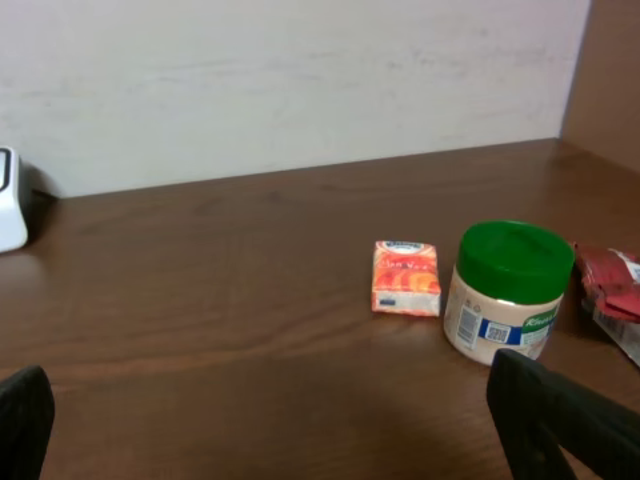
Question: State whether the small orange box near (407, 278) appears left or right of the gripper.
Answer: right

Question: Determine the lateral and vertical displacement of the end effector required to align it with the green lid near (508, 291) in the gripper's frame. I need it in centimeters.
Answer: right: 15.3 cm and down: 7.0 cm

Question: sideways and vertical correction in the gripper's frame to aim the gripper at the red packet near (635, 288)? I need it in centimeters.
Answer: right: 24.0 cm and down: 7.2 cm

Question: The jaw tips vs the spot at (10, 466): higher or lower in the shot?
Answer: higher

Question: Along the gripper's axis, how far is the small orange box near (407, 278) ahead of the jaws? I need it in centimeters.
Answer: 23.1 cm

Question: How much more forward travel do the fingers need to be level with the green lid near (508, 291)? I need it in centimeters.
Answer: 15.9 cm

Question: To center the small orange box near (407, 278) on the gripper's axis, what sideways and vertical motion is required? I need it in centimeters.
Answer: right: 11.6 cm and down: 10.2 cm

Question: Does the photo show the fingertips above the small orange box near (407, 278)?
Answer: no

